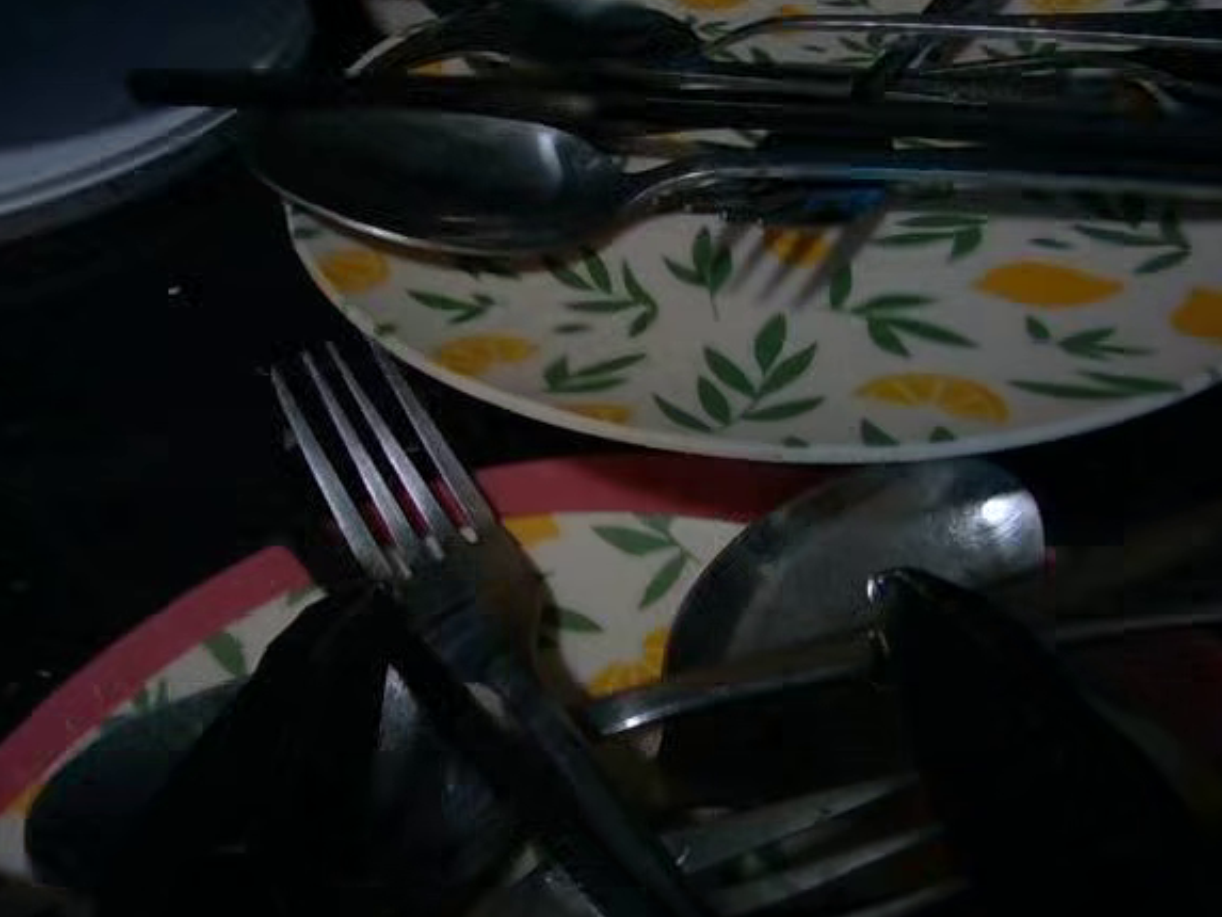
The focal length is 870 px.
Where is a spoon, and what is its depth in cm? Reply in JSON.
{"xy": [856, 574], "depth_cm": 13.4}
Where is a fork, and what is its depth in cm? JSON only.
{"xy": [397, 510], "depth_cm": 15.3}
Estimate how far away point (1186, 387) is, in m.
0.118
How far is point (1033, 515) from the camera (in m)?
0.135
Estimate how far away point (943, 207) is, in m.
0.160
